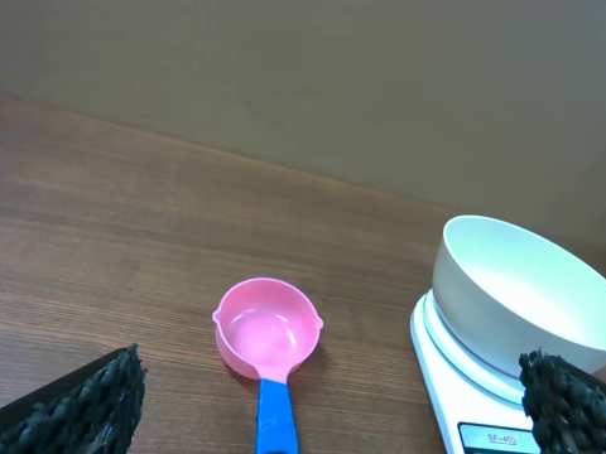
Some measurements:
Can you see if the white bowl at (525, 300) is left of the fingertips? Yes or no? no
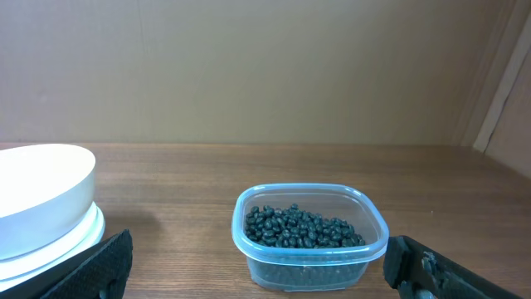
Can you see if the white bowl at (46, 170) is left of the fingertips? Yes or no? yes
